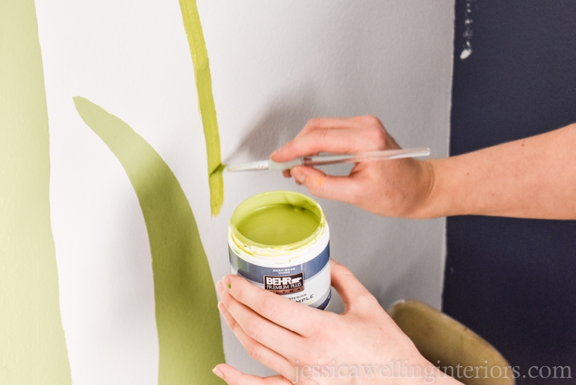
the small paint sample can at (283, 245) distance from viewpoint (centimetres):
51.8
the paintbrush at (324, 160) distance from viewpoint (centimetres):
60.6
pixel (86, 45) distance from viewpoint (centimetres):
49.6
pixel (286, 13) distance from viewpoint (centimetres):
61.6
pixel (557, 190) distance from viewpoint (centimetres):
70.3
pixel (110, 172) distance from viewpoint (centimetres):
53.5
